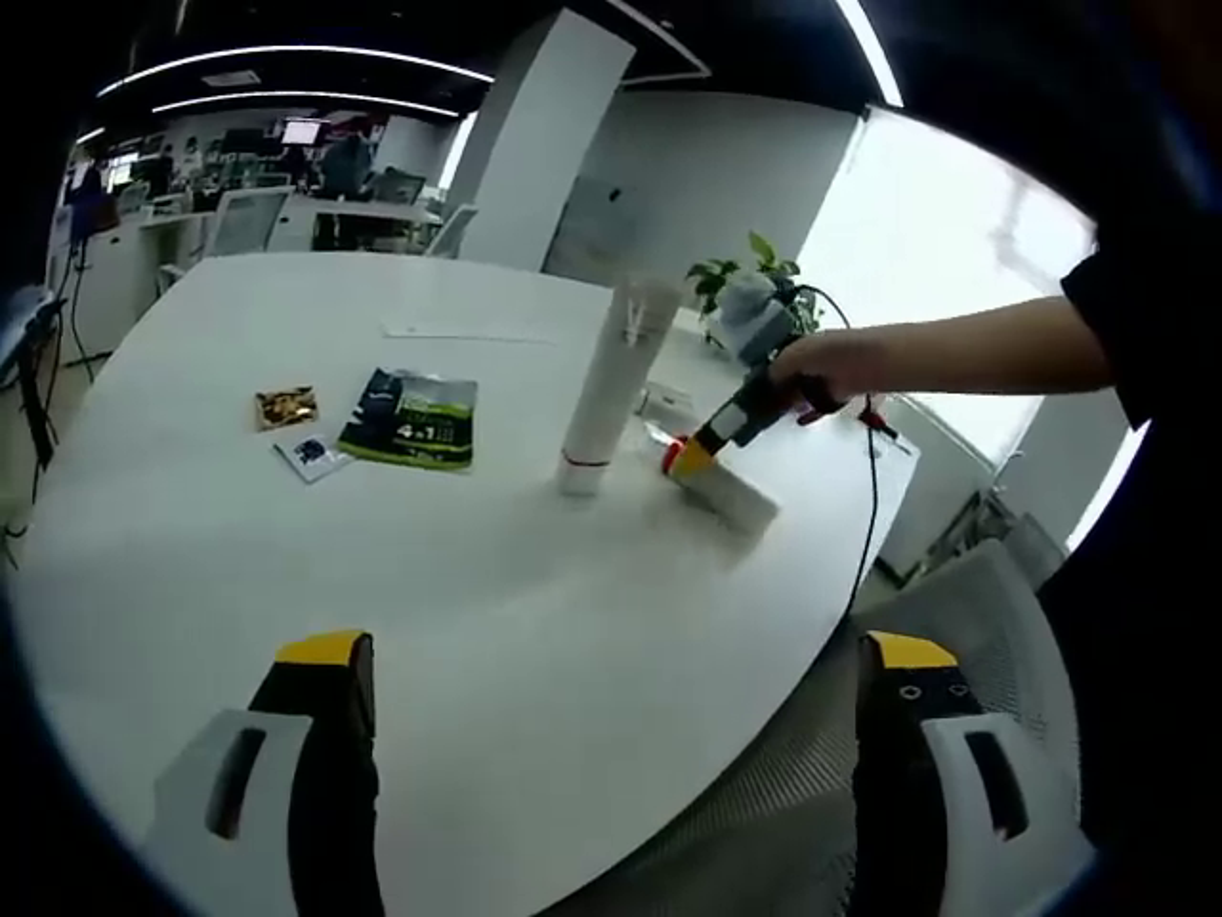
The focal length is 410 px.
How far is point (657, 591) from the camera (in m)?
0.282
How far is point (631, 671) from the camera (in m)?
0.218
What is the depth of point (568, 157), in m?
2.427
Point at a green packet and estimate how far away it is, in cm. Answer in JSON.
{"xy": [413, 419], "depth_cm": 33.2}
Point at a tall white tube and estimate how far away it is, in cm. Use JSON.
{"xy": [642, 310], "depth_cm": 26.3}
